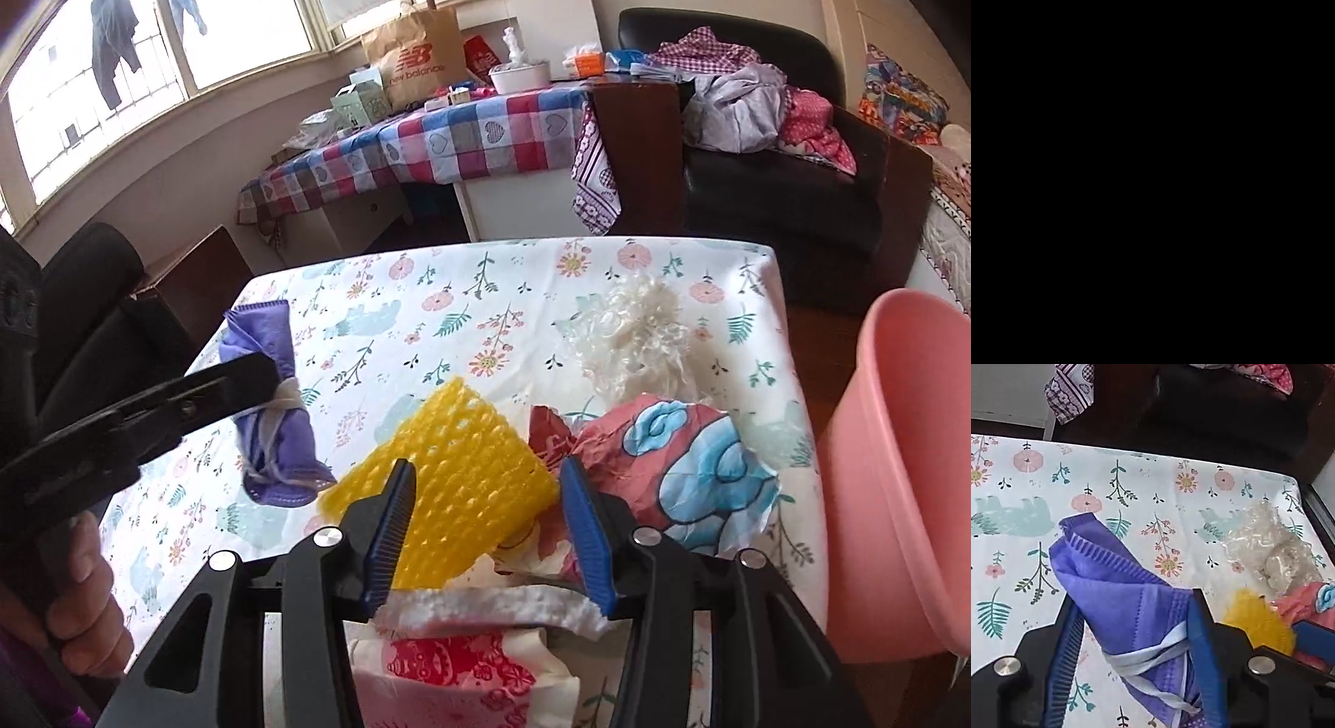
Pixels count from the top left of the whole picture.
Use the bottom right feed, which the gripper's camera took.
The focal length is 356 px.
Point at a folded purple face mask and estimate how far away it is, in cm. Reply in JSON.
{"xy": [1122, 588], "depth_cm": 11.1}
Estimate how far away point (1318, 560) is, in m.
0.30
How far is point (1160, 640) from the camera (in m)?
0.11
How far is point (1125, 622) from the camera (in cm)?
11.0
